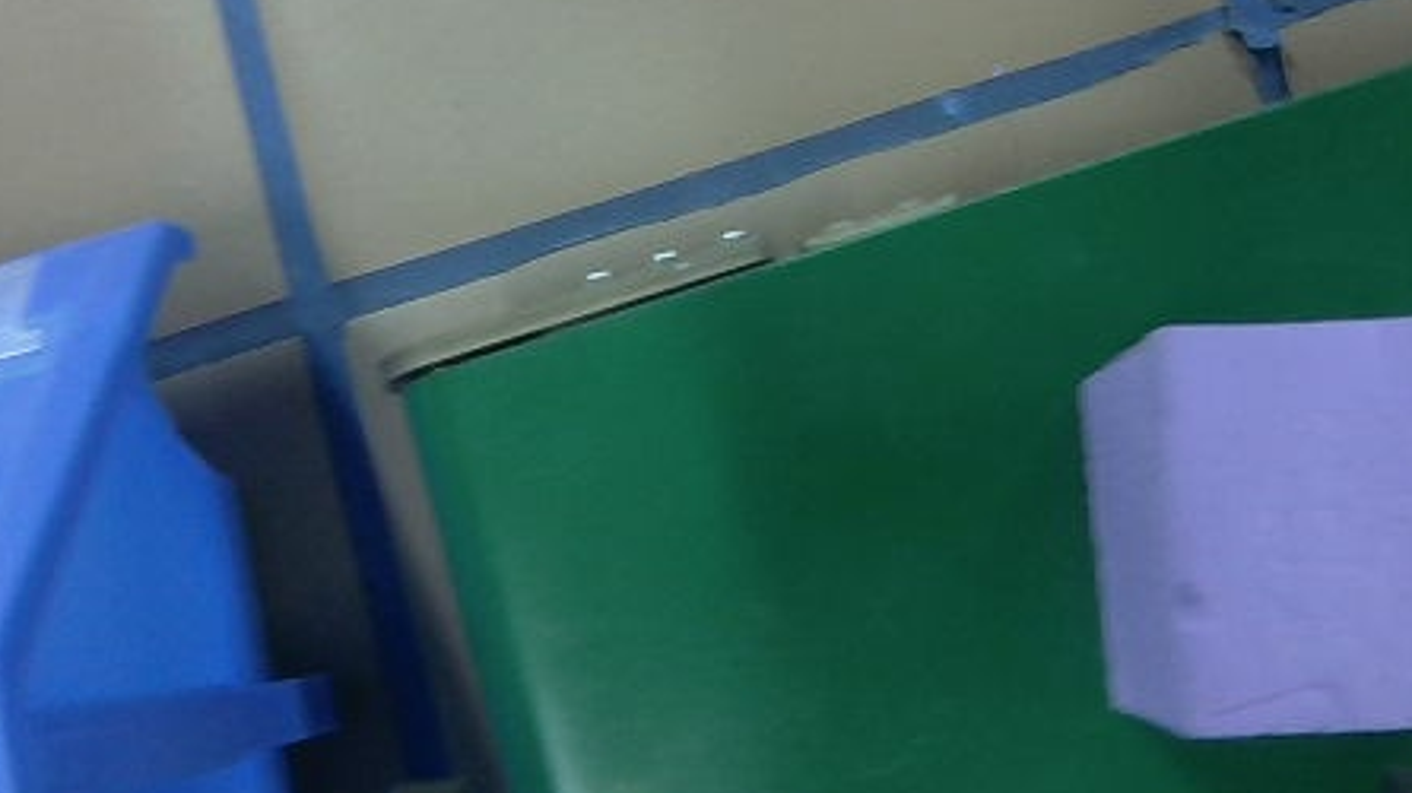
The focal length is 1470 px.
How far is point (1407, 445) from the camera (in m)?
0.24
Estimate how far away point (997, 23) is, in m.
0.37
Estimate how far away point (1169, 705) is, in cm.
24.4
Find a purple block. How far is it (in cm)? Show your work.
Position in the image: (1331, 543)
Opposite edges: (1320, 324), (1346, 729)
Size in pixels = √((1346 − 1320)² + (729 − 324)²) = 406 px
Actual size ≈ 6.5 cm
Distance from the camera = focal length × actual size ÷ size in pixels = 1470 × 6.5 ÷ 406 = 23.5 cm
